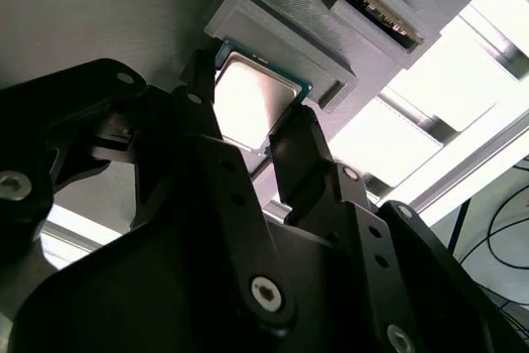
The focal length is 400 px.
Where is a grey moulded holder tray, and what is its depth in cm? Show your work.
Position in the image: (243, 20)
Edge pixels: (214, 4), (350, 91)
Apparent size = sqrt((350 - 214)^2 + (91 - 4)^2) = 161 px
True size ≈ 5.9 cm
Distance = focal length * true size / apparent size = 400 * 5.9 / 161 = 14.7 cm
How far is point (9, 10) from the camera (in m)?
0.144
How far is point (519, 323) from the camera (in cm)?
166.5
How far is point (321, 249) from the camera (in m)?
0.086
